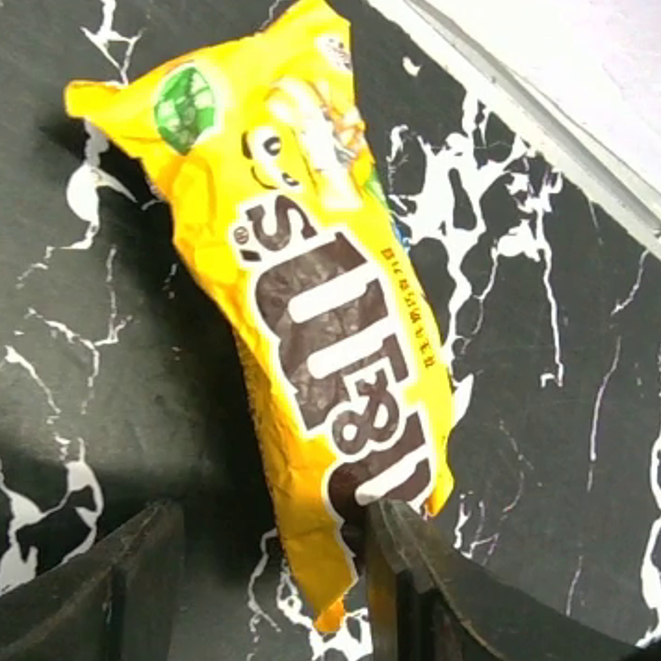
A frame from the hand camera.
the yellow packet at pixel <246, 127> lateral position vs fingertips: 3 millimetres to the left
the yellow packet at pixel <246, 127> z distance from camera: 124 millimetres
